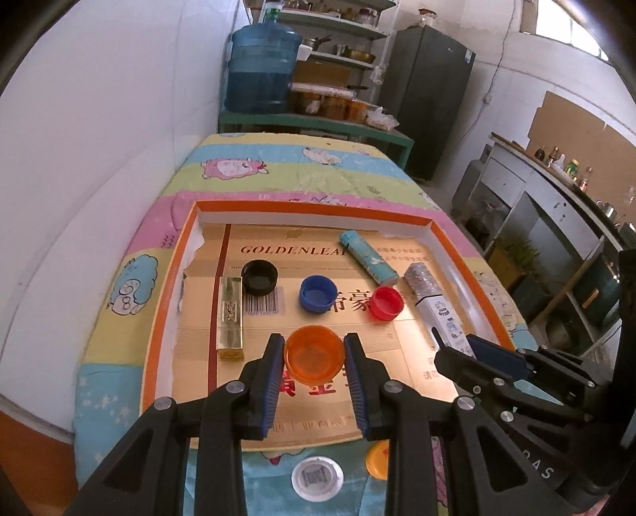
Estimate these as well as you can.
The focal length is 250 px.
Pixel x=298, y=424 lies at roughly 136 mm from the camera.
The segment joining pixel x=446, y=305 and pixel x=400, y=208 has a length of 256 mm.
From where the picture was taken, pixel x=400, y=208 is about 370 mm away.
From the viewpoint of this photo, pixel x=446, y=305 is 155 mm away.
The vector from pixel x=483, y=222 to pixel x=253, y=74 has a length of 1479 mm.
The z-distance from the camera to pixel x=483, y=222 is 1247 mm.
In this image, the depth of pixel x=253, y=74 is roughly 644 mm.
